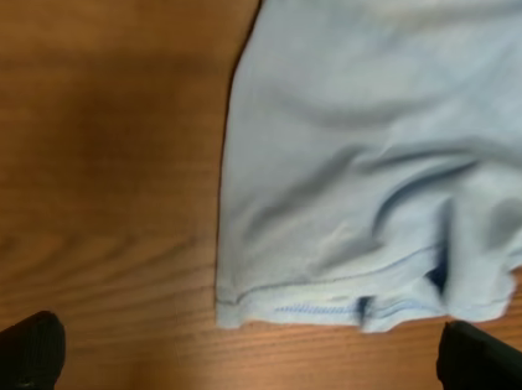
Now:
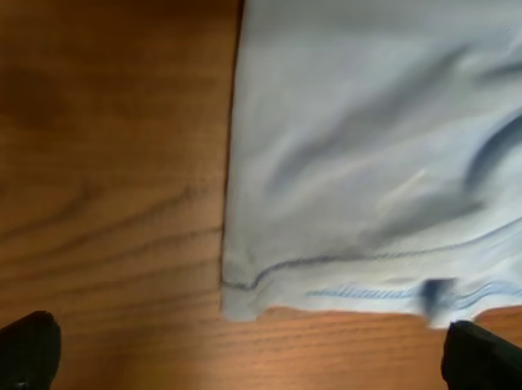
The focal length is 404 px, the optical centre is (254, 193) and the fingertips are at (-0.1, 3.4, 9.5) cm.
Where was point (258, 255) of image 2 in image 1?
[240, 281]
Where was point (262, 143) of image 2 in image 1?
[240, 207]
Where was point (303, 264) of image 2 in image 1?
[271, 288]
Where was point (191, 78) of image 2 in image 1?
[195, 170]
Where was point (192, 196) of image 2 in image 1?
[196, 243]
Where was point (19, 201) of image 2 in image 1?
[83, 247]
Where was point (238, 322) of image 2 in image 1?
[227, 331]
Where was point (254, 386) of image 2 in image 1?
[243, 387]
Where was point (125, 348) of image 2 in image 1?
[147, 355]
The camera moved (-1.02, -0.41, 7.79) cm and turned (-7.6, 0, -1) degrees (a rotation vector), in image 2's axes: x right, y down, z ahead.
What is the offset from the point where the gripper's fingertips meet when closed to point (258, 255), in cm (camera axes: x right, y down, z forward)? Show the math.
Match in image 1: (240, 281)
Lens distortion: small
Corrected for the turn = (240, 281) rotated by (7.6, 0, 1) degrees = (239, 226)
Shift in y = 226 - 255 = -29 px
Pixels from centre = 226 - 193 = 33 px
Depth = (focal length × move down - pixels from centre × move ahead) / shift = (404 × (-0.41) - 33 × 7.79) / (-29) = (-165.64 - 257.07) / (-29) = -422.71 / (-29) = 14.6 cm
Right of the camera = (x - centre x) × depth / focal length = (258 - 254) × 14.6 / 404 = 0.1 cm
Down from the camera = (y - centre y) × depth / focal length = (255 - 193) × 14.6 / 404 = 2.2 cm
From the fingertips = (right, down, depth) - fingertips = (0.1, 2.2, 14.6) - (-0.1, 3.4, 9.5) = (0.2, -1.2, 5.1) cm
Between the fingers? no
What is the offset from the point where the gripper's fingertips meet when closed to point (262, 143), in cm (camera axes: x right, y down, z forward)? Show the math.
Match in image 1: (240, 207)
Lens distortion: small
Corrected for the turn = (240, 207) rotated by (7.6, 0, 1) degrees = (240, 153)
Shift in x = 240 - 262 = -22 px
Pixels from centre = 240 - 254 = -14 px
Depth = (focal length × move right - pixels from centre × move ahead) / shift = (404 × (-1.02) - (-14) × 7.79) / (-22) = (-412.08 - (-109.06)) / (-22) = -303.02 / (-22) = 13.8 cm
Right of the camera = (x - centre x) × depth / focal length = (262 - 254) × 13.8 / 404 = 0.3 cm
Down from the camera = (y - centre y) × depth / focal length = (143 - 193) × 13.8 / 404 = -1.7 cm
From the fingertips = (right, down, depth) - fingertips = (0.3, -1.7, 13.8) - (-0.1, 3.4, 9.5) = (0.4, -5.1, 4.3) cm
Between the fingers? no
